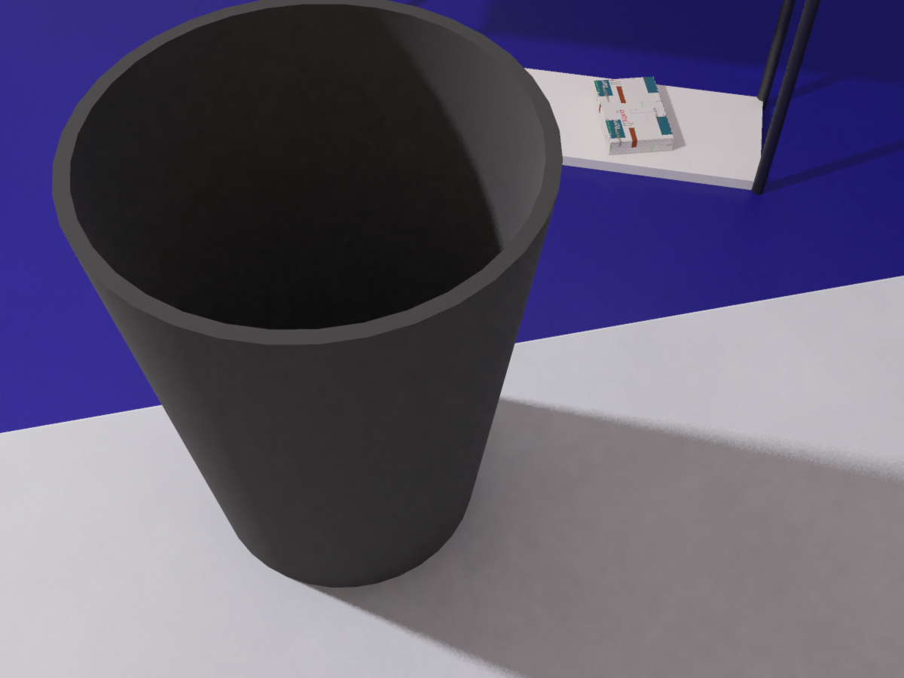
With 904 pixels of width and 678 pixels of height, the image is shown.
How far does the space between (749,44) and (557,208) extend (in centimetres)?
41.7

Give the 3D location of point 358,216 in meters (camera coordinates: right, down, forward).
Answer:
(-0.022, -0.028, 0.271)

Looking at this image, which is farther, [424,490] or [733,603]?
[733,603]

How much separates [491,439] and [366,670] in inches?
2.68

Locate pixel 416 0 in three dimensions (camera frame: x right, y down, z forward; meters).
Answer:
(-0.050, -0.474, 1.644)

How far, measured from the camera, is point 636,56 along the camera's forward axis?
1571 mm

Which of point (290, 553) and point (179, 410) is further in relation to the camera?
point (290, 553)

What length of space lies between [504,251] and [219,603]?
0.125 metres

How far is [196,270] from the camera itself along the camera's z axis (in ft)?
0.849

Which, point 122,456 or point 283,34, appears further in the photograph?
point 122,456

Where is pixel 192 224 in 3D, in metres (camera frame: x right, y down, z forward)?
(-0.056, -0.025, 0.252)

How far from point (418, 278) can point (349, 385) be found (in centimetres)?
8.8

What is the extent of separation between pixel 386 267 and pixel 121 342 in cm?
104.0

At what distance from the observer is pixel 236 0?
1.641m

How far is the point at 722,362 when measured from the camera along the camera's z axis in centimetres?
31.6

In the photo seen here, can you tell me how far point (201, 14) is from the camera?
162.0cm

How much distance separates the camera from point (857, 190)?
1415 millimetres

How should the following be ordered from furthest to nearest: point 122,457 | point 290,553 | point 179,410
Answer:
point 122,457 → point 290,553 → point 179,410

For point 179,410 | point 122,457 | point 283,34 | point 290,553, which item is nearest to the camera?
point 179,410

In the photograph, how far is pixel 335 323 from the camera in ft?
0.968

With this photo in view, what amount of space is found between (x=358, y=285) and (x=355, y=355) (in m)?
0.102

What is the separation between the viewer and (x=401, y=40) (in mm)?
236

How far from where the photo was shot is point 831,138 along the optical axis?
1.472m
